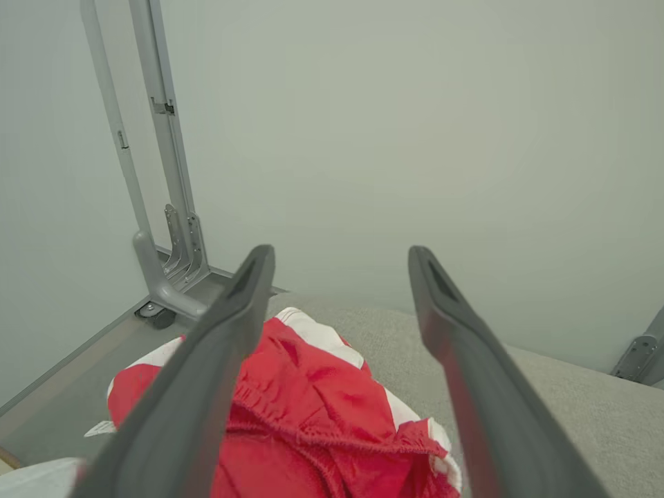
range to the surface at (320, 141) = 0.63 m.
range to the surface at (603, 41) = 0.41 m.
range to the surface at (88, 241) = 0.65 m.
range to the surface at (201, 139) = 0.74 m.
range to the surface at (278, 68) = 0.59 m.
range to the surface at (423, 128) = 0.55 m.
